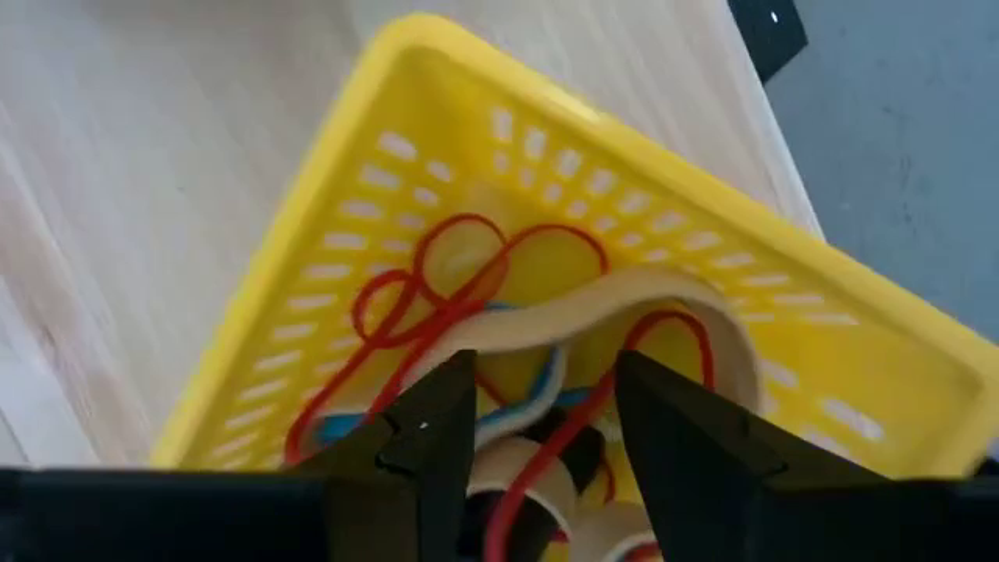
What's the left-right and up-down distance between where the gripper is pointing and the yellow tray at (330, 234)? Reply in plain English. It needs 4.4 centimeters left and 3.0 centimeters up.
